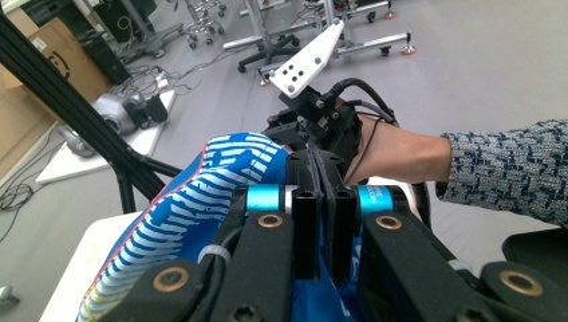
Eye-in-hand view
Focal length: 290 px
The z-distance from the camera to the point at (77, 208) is 1.653 metres.
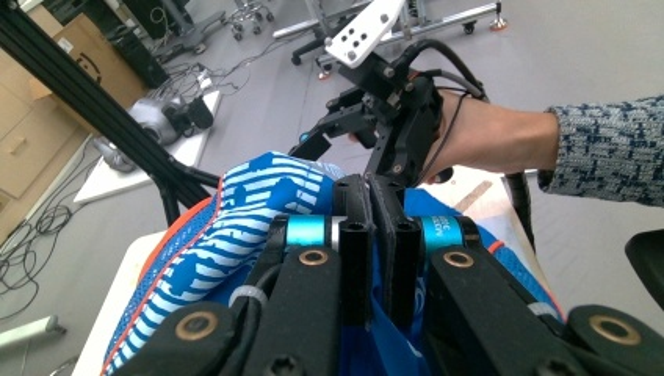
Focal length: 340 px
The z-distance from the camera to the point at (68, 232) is 1.892 metres.
